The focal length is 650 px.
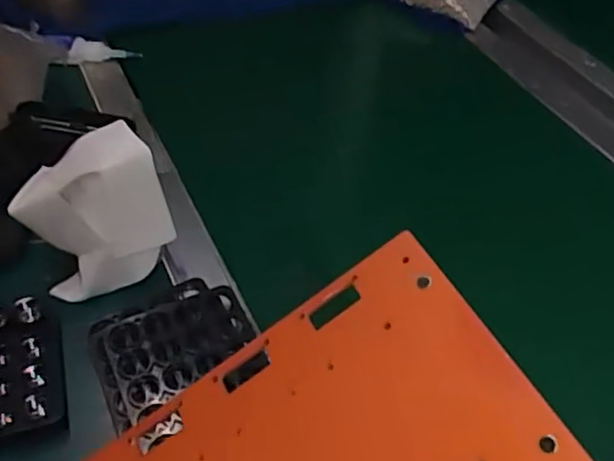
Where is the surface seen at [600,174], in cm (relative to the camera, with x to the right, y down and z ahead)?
(37.2, -7.0, 82.3)

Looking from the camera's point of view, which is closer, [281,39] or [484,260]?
[281,39]

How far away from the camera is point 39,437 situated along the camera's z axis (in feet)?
1.40

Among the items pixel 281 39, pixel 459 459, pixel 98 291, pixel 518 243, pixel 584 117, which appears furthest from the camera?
pixel 518 243

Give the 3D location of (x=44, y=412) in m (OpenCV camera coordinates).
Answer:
(-0.174, 0.120, 0.429)

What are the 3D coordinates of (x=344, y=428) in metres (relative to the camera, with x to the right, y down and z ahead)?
(0.018, 0.098, 0.320)

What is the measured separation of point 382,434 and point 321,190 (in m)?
0.62

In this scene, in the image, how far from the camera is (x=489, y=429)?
292 mm

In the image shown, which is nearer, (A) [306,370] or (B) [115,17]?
(A) [306,370]

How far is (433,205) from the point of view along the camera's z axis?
0.93 m

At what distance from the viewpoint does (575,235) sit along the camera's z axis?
882 millimetres

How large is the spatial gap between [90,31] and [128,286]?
401 millimetres

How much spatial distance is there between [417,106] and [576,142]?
0.20 metres

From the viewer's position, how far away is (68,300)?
1.672 feet

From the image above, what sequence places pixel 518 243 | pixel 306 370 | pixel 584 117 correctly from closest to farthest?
pixel 306 370
pixel 584 117
pixel 518 243

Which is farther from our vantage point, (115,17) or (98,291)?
(115,17)

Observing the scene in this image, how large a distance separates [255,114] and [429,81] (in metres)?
0.23

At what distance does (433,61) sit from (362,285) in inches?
20.93

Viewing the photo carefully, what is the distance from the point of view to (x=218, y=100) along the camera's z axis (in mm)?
829

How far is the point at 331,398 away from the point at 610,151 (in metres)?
0.52

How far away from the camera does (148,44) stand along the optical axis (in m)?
0.79

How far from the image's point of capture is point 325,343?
0.34 meters

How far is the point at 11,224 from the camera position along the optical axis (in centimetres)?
53.2
